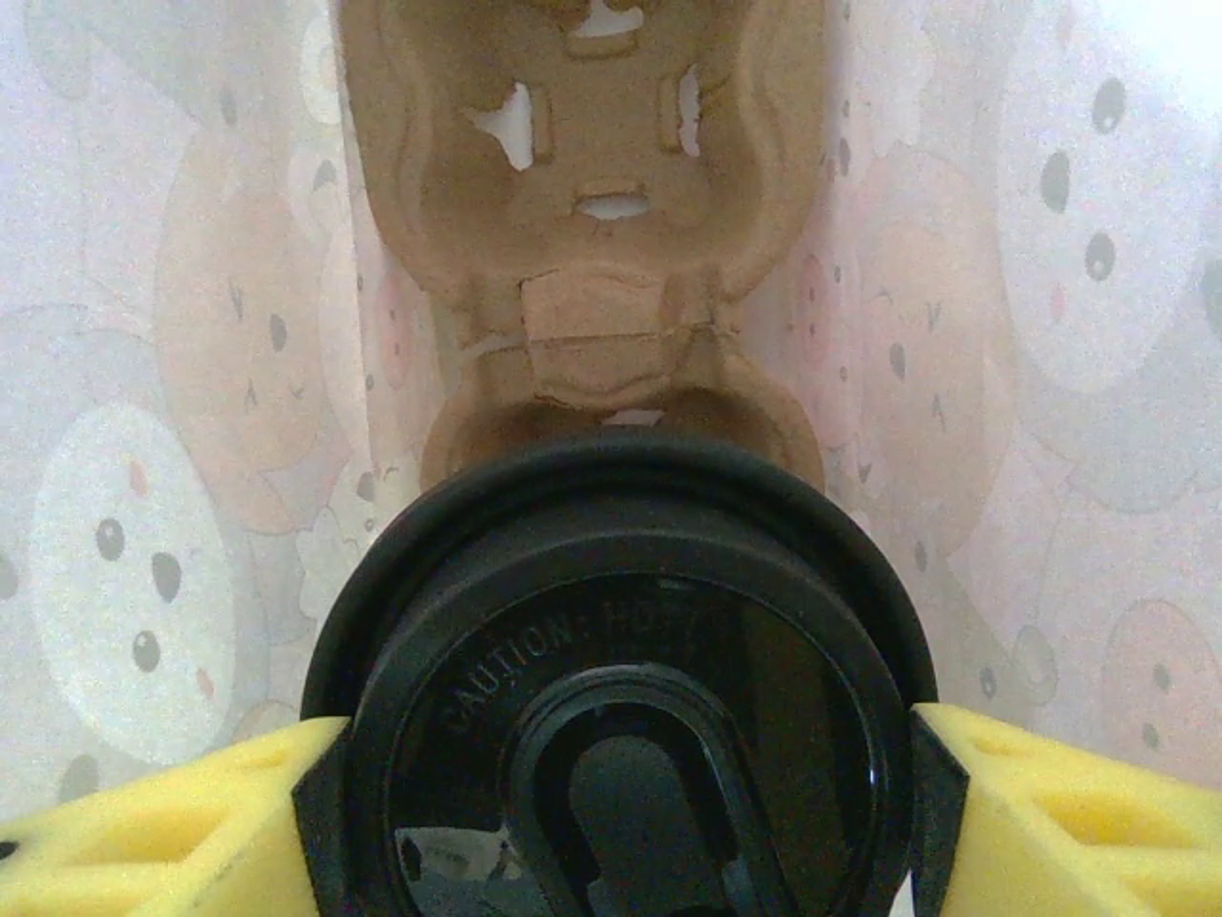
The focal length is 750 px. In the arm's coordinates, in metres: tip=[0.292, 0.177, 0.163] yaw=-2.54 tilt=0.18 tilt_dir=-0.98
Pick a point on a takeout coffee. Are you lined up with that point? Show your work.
Takeout coffee: pixel (623, 707)
Going straight down, the gripper lands at: (630, 751)
Error right in the picture ≈ -0.001 m
Error up in the picture ≈ 0.011 m
Picture right, in the arm's axes = (cos(yaw), sin(yaw)) = (cos(-2.54), sin(-2.54)) = (-0.824, -0.566)
Picture up, in the arm's axes = (-sin(yaw), cos(yaw)) = (0.566, -0.824)
Move = error right × picture right + error up × picture up = -0.001 × (-0.824, -0.566) + 0.011 × (0.566, -0.824) = (0.007, -0.008) m
New position = tip + move = (0.292, 0.177) + (0.007, -0.008) = (0.299, 0.169) m
Distance to move = √(0.007² + (-0.008)²) = 0.011 m
Lined up (within 0.02 m)? 0.011 < 0.02, so yes
